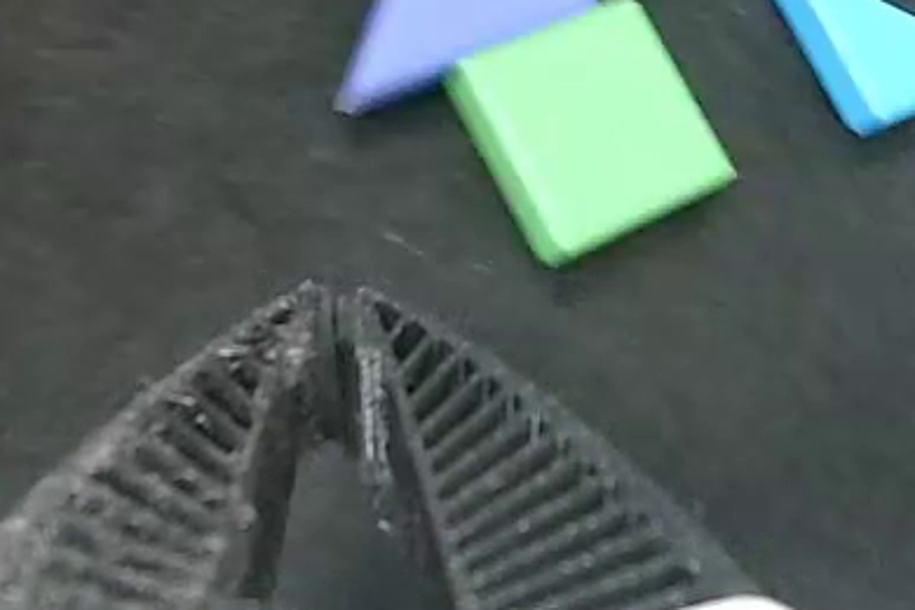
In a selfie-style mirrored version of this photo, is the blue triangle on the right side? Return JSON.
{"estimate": "no"}
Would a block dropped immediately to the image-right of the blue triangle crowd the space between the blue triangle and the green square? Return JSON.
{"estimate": "no"}
